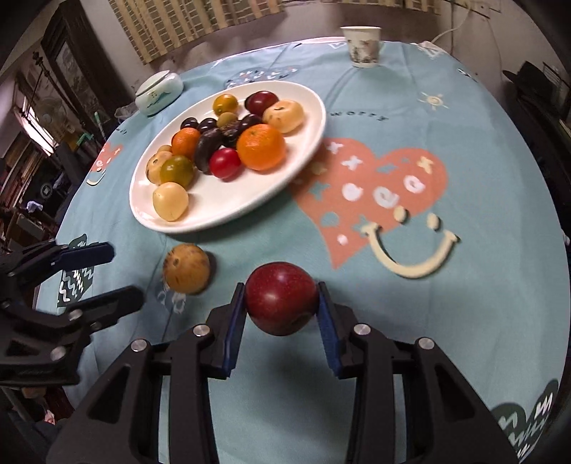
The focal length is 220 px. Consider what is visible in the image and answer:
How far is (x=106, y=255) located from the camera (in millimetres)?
141

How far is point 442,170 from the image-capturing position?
0.160 metres

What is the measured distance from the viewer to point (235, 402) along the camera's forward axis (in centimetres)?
12.4

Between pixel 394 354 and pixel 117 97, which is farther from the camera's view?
pixel 117 97

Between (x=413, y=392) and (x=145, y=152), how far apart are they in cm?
36.5

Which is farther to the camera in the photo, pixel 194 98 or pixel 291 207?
pixel 194 98

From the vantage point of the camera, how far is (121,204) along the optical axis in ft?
0.895

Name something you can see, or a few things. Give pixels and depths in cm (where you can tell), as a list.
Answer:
- tan striped fruit (186, 268): 15.5 cm
- white plate (307, 107): 22.1 cm
- paper cup (361, 45)
- dark red plum (281, 302): 9.7 cm
- pale lidded jar (159, 92): 38.7 cm

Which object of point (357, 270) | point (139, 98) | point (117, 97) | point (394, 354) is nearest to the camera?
point (394, 354)

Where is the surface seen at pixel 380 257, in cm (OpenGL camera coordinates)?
(7.2, -1.8, -15.0)

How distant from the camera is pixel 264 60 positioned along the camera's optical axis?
0.401 metres

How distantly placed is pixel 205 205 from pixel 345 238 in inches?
5.41

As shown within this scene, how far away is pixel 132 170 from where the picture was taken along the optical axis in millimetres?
313

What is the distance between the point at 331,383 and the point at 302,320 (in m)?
0.063

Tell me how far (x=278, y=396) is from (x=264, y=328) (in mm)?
67

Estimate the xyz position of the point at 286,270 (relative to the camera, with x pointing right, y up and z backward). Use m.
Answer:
(0.002, -0.018, -0.107)

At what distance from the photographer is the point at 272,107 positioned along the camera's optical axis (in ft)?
0.714

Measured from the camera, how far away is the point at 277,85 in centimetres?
25.4
